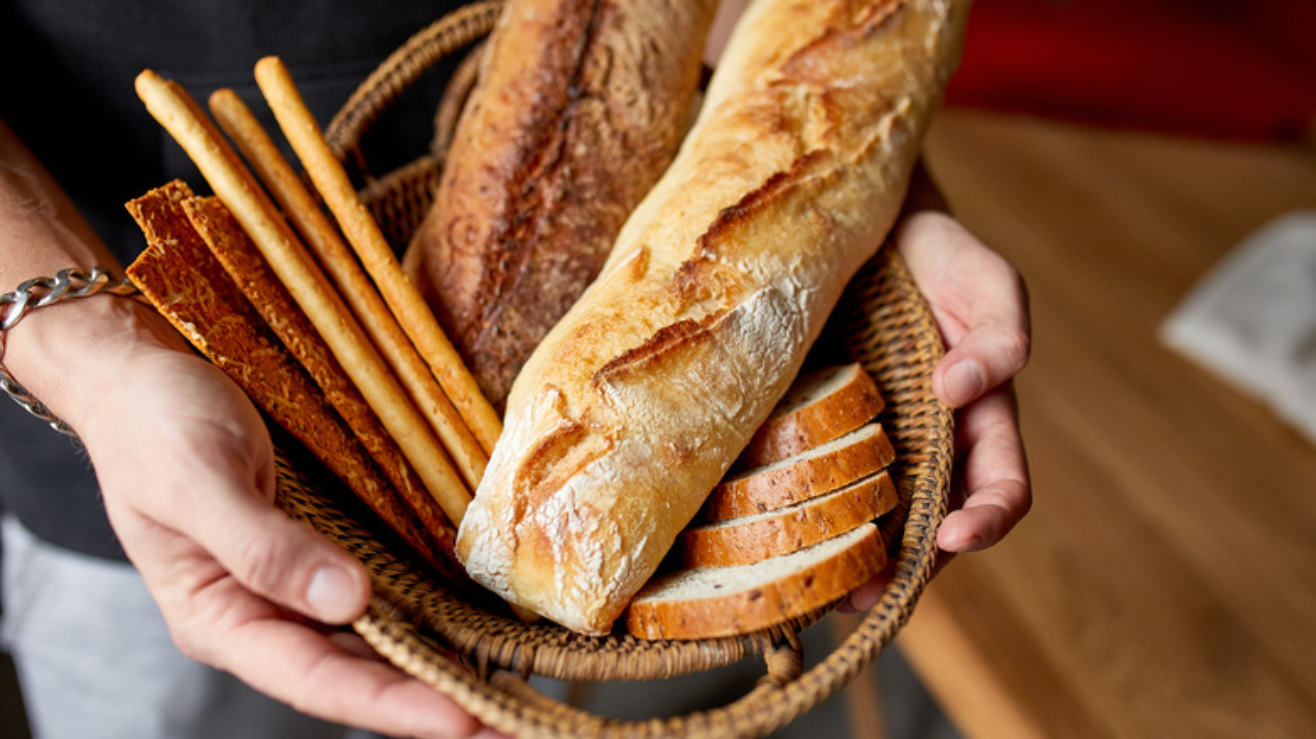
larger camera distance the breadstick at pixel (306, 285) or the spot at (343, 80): The spot at (343, 80)
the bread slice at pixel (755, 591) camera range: 33.5 cm
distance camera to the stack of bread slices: 36.0 cm
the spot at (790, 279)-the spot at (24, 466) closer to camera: The spot at (790, 279)
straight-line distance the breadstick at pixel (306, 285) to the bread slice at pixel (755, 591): 17.2 cm
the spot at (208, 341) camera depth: 34.5 cm
